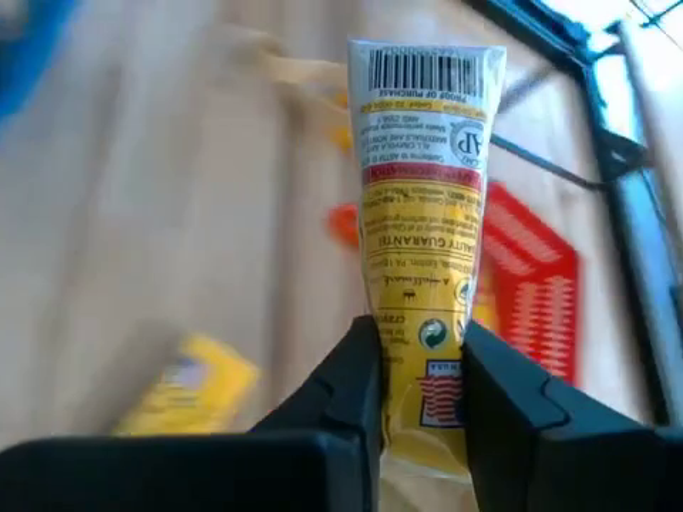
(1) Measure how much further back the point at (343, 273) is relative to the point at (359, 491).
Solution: 23.0 cm.
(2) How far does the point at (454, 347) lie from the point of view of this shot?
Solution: 8.8 cm.
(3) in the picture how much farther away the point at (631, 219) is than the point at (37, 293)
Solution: 30.1 cm.
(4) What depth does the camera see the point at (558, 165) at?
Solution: 48.6 cm.
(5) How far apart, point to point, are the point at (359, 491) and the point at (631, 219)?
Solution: 55.7 cm.
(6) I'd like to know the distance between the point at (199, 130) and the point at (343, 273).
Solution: 11.6 cm.
